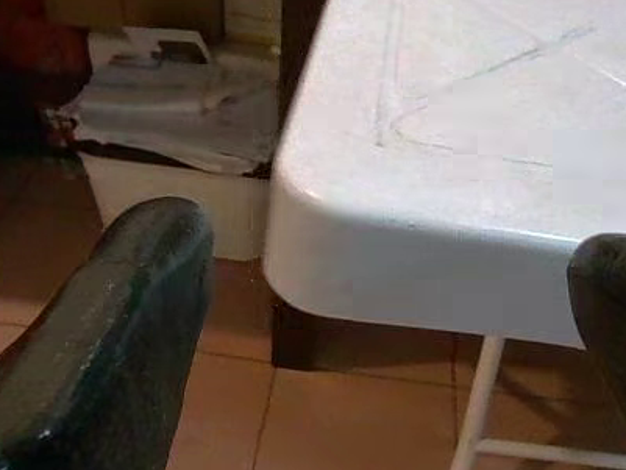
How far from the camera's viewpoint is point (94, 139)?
3.245 ft

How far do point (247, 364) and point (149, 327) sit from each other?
0.951 m

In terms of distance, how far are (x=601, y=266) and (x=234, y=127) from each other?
949 mm

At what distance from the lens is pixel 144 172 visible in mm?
1024

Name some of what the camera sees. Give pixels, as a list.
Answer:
- white box [181,186]

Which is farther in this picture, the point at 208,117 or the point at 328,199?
the point at 208,117

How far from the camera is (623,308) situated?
0.086m

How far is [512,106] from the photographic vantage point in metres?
0.203

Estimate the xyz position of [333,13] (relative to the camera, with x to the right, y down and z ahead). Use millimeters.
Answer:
(8, -89, 251)

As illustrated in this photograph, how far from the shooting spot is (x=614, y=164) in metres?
0.181

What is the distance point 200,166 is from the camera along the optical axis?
99.4cm

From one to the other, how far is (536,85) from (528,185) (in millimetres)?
63

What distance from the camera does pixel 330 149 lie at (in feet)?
0.586

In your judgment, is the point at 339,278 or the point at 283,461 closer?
the point at 339,278

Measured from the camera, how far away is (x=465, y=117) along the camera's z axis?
196 millimetres

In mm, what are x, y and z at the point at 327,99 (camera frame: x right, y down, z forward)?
(5, -43, 200)

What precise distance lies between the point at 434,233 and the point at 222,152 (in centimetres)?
83.7

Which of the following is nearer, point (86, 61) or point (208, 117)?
point (208, 117)
